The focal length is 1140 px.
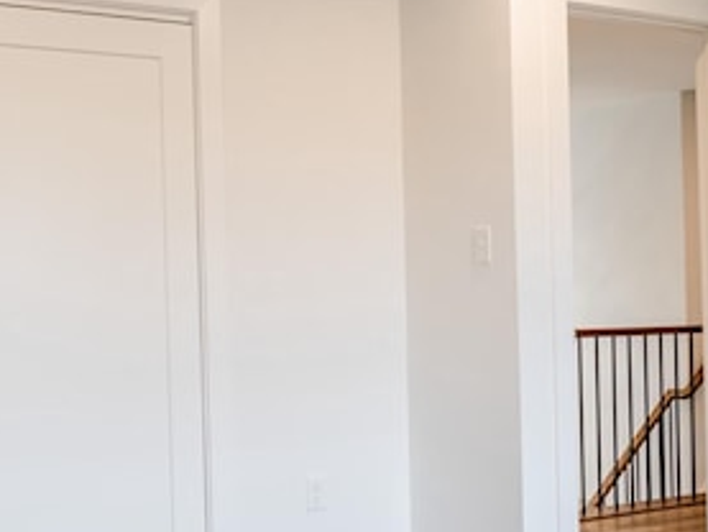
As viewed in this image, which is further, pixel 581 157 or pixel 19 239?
pixel 581 157

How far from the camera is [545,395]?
3.83m

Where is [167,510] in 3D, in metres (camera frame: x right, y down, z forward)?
(-0.62, 0.81, 3.72)

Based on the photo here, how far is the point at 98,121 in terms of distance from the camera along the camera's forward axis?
144 inches

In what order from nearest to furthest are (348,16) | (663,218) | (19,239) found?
(19,239), (348,16), (663,218)

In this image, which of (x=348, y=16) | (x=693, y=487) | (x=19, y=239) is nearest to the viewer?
(x=19, y=239)

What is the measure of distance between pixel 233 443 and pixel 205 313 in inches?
18.0

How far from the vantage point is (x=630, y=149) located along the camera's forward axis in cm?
931

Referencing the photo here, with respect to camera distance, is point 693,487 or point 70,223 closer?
point 70,223

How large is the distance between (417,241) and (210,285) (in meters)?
0.83

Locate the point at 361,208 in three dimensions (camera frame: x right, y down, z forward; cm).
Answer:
(2, -21, 416)

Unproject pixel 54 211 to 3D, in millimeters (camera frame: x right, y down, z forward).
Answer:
(-956, -177, 3567)

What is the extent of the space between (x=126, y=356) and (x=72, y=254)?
380 mm

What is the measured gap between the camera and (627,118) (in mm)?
9359

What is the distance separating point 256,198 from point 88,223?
24.0 inches

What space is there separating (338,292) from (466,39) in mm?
977

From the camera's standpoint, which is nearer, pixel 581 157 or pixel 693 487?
pixel 693 487

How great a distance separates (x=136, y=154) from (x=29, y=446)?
1015 mm

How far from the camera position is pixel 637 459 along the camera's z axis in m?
7.80

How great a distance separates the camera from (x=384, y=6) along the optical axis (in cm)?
426

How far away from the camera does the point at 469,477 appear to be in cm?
398

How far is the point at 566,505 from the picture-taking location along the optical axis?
3.87 m

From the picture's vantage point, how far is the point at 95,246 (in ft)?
11.9
